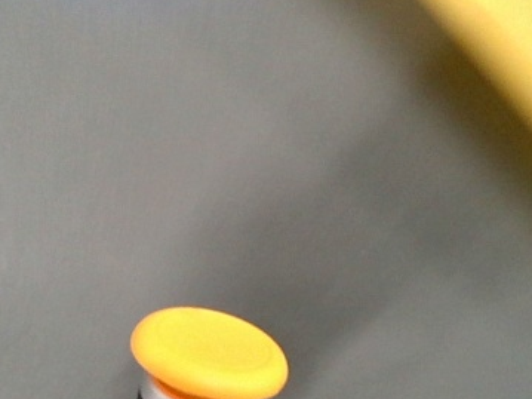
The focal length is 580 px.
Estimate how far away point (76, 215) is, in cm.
20.6
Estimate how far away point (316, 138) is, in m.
0.206
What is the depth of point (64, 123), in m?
0.198
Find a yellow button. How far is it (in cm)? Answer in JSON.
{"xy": [206, 353], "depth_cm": 13.2}
